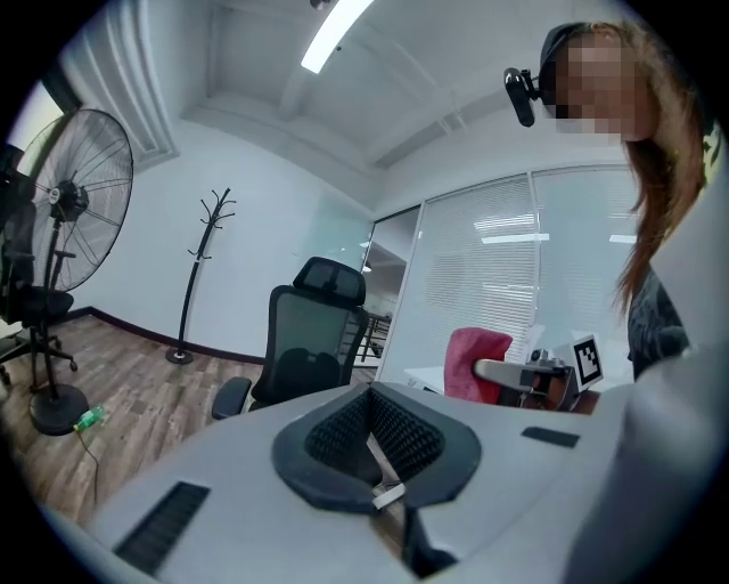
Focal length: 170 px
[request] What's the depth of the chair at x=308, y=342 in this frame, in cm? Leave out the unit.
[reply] 79.7
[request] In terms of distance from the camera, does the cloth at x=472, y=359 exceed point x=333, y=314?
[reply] No.
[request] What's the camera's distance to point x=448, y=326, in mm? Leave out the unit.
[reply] 1224
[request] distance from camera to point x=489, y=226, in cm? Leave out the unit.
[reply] 114.2
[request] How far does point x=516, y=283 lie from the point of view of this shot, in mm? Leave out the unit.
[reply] 913
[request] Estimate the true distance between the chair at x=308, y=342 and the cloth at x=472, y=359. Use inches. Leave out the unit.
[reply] 29.7
